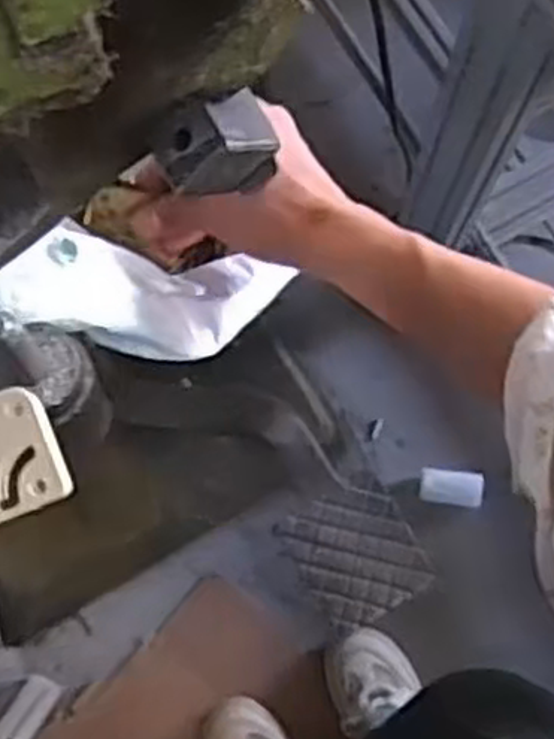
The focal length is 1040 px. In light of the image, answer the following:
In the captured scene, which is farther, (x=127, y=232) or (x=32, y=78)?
(x=127, y=232)

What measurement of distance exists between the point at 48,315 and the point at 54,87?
277 mm

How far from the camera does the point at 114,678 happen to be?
1340 millimetres

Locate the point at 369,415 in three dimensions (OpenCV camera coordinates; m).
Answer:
(0.123, 0.060, 1.393)

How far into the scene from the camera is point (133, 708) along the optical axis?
1.335m

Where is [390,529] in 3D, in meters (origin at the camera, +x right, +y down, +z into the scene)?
(0.133, 0.185, 1.231)

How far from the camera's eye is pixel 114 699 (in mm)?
1335

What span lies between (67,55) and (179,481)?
118.6 cm

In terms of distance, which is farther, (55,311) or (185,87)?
(55,311)

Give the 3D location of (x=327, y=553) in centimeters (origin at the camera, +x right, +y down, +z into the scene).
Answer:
(6.0, 21.3, 123.8)

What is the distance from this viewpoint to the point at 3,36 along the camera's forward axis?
0.543 ft

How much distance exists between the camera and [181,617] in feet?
4.450

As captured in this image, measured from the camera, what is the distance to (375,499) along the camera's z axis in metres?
1.231

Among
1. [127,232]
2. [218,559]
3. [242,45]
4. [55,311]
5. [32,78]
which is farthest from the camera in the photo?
[218,559]

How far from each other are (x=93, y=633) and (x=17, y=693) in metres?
0.112

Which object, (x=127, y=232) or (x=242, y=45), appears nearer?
(x=242, y=45)

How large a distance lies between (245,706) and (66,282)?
95.7 cm

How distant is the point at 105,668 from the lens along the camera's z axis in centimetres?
134.0

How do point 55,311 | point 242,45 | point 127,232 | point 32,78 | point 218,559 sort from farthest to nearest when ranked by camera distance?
point 218,559 → point 127,232 → point 55,311 → point 242,45 → point 32,78

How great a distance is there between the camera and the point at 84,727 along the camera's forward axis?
1323mm

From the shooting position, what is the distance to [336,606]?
1243 mm

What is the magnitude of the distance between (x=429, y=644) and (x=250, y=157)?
1.188 m
